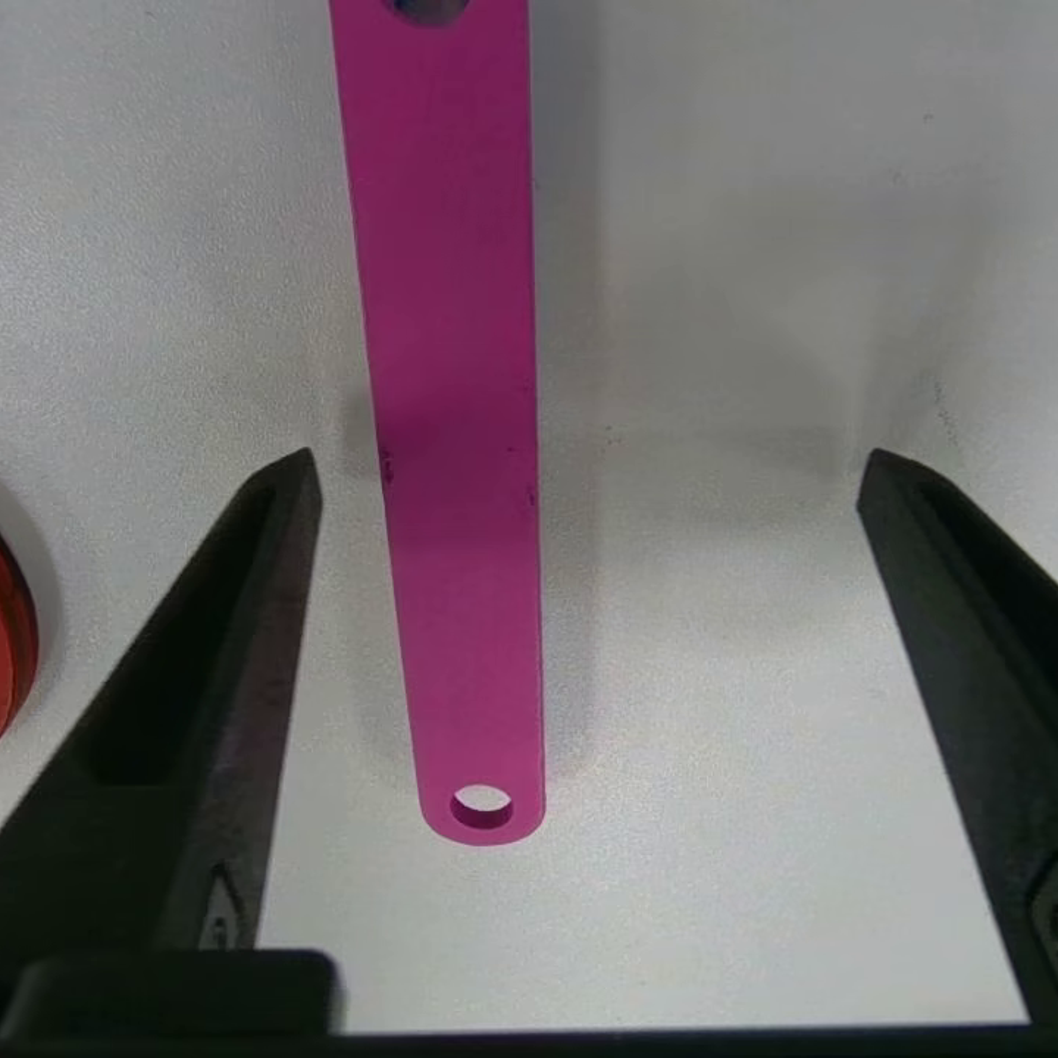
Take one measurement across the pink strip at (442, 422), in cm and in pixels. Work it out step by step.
Physical size ≈ 2.0 cm
Opposite edges: (374, 424), (536, 420)
Size in pixels = √((536 - 374)² + (424 - 420)²) = 162 px
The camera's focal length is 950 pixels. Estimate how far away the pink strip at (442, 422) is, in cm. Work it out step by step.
Distance = focal length · physical size / size in pixels = 950 · 2.0 / 162 = 11.7 cm
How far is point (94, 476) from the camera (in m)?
0.133
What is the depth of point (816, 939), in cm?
17.6
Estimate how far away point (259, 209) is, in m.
0.114
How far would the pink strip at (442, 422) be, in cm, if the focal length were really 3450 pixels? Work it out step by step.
Distance = focal length · physical size / size in pixels = 3450 · 2.0 / 162 = 42.6 cm
